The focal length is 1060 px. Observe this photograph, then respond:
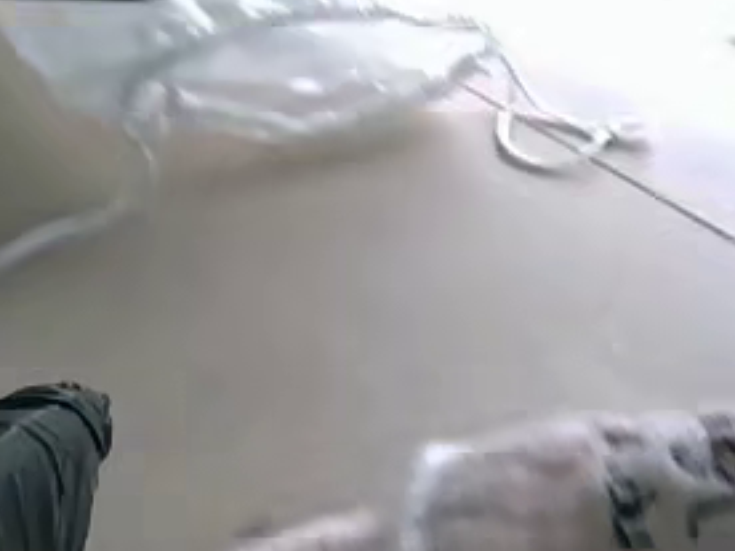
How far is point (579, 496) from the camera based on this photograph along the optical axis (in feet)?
0.756

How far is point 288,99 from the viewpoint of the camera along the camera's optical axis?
0.416 metres

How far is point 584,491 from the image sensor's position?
9.09 inches

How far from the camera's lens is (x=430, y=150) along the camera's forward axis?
437 millimetres

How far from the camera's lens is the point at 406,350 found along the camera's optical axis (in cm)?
32.8

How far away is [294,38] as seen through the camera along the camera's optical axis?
41.8 cm

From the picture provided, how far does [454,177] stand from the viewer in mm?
420

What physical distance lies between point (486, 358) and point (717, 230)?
0.118m

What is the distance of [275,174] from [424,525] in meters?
0.225

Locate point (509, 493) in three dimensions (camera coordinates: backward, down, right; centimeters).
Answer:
(-23.6, 5.0, 3.2)

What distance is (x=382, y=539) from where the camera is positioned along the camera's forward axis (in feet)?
0.754

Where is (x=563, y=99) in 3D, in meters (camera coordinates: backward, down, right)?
(-0.476, -0.079, 0.088)

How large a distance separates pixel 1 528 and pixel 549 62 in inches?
18.45

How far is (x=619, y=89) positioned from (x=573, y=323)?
7.20 inches

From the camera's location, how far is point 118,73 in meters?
0.382

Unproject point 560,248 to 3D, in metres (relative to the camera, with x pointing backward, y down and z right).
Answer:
(-0.376, -0.009, 0.069)

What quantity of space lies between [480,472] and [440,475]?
0.40 inches
